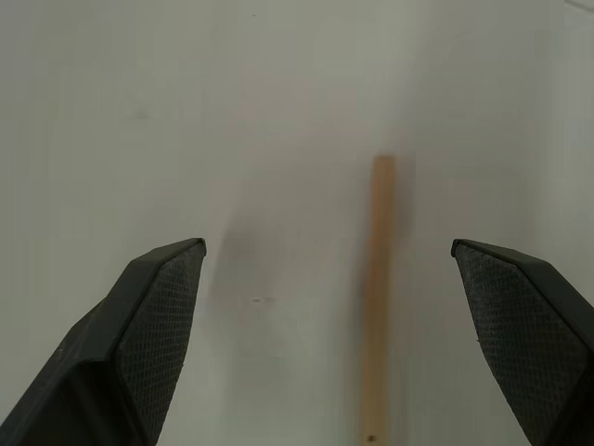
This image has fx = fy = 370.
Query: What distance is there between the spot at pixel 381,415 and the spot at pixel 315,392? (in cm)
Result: 2.2 centimetres.
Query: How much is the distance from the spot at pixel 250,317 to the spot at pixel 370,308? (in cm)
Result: 4.0 centimetres.
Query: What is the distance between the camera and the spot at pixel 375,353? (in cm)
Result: 11.9 centimetres.
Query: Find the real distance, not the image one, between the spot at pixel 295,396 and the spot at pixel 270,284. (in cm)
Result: 3.6 centimetres.
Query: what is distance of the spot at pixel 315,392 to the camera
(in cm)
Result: 11.7 centimetres.
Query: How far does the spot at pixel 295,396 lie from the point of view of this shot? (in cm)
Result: 11.6 centimetres.
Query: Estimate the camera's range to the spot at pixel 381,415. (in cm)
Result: 11.4 centimetres.
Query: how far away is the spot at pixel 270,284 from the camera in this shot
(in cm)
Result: 12.4 centimetres.
